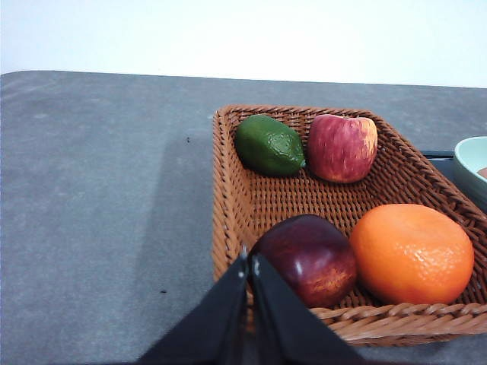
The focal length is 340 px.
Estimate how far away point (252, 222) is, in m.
0.31
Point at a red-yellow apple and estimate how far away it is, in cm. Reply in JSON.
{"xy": [342, 148], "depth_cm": 33.5}
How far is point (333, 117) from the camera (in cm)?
34.8
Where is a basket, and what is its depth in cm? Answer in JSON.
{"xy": [228, 198], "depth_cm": 24.5}
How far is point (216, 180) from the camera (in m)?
0.27
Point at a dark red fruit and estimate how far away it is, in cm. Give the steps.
Pixel: (307, 259)
Edge pixels: (278, 224), (348, 293)
Apparent size = sqrt((348 - 278)^2 + (293 - 224)^2) = 98 px
Real size: about 5.9 cm
Distance = focal length * real size / apparent size = 340 * 5.9 / 98 = 20.5 cm
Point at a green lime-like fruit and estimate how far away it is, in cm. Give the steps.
Pixel: (268, 146)
Edge pixels: (235, 131), (304, 163)
Apparent size = sqrt((304 - 235)^2 + (163 - 131)^2) = 76 px
Real size: about 8.3 cm
Distance = focal length * real size / apparent size = 340 * 8.3 / 76 = 37.1 cm
